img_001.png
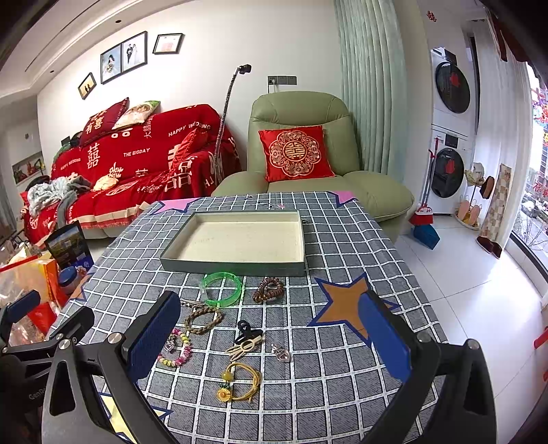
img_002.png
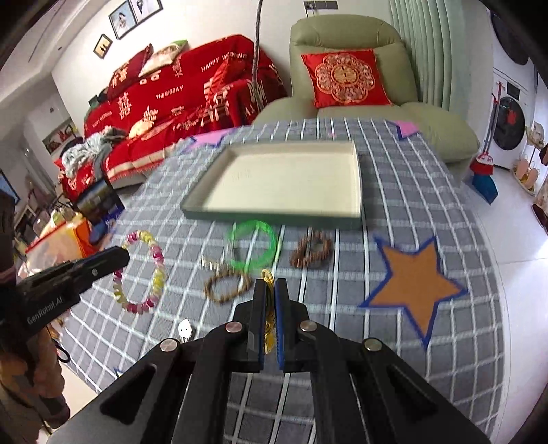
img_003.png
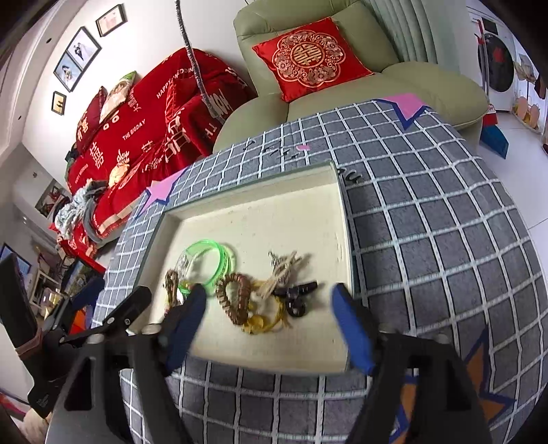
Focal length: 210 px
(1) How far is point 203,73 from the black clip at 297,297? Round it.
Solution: roughly 1.46 m
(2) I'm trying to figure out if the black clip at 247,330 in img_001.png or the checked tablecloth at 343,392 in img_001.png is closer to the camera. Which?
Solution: the checked tablecloth
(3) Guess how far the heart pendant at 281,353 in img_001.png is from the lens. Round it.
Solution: roughly 0.25 m
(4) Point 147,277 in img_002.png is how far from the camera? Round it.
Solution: roughly 0.30 m
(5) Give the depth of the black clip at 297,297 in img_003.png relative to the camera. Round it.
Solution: roughly 0.18 m
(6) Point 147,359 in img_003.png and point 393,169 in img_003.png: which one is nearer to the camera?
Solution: point 147,359 in img_003.png
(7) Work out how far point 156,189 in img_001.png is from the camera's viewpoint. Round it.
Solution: roughly 1.14 m
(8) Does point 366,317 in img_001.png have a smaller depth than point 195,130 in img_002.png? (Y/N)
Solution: Y
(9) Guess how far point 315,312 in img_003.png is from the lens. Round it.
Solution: roughly 0.17 m
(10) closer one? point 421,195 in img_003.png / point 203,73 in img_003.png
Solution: point 421,195 in img_003.png
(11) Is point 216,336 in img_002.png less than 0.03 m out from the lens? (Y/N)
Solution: N
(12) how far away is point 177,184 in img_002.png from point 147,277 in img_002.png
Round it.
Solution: roughly 0.25 m
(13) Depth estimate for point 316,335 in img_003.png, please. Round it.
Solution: roughly 0.16 m
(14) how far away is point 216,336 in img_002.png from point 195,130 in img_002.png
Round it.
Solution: roughly 1.21 m
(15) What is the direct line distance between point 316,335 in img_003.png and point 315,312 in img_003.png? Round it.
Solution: roughly 0.02 m
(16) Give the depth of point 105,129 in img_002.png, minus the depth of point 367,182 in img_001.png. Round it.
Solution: 0.70 m
